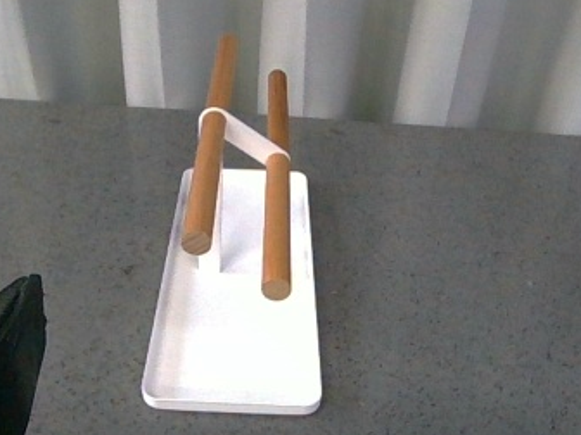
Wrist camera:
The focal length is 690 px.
end effector to the flat white tray axial - 23.8 cm.
